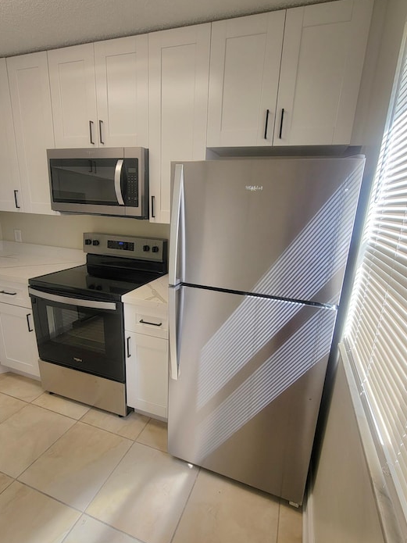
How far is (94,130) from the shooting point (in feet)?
6.12

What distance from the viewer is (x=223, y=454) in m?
1.45

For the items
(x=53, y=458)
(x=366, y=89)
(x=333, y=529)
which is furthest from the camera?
(x=53, y=458)

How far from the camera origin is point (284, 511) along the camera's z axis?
54.3 inches

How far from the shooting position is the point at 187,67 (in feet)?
5.23

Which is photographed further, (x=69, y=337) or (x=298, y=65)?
(x=69, y=337)

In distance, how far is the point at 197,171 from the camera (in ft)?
3.93

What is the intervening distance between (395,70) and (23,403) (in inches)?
112

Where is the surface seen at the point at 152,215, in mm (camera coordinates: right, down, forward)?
(-338, -372, 1836)

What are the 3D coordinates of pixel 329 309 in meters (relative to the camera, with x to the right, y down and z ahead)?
(0.52, 0.16, 1.12)

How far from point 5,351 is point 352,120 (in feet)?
9.47

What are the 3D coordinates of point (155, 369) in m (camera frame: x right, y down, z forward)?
(-0.30, 0.63, 1.73)

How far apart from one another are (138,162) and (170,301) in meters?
0.93

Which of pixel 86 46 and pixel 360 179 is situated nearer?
pixel 360 179

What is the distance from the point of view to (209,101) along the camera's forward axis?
1.58m

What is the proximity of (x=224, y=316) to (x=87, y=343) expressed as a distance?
109 centimetres

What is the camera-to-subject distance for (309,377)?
1201 mm

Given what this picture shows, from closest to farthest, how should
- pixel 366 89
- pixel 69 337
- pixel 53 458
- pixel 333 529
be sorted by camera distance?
pixel 333 529 → pixel 366 89 → pixel 53 458 → pixel 69 337

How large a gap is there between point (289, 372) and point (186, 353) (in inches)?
20.0

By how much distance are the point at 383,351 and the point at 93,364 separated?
1.72m

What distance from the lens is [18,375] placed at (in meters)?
2.37

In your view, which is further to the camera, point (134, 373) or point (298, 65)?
point (134, 373)

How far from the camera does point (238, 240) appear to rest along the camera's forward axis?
46.8 inches
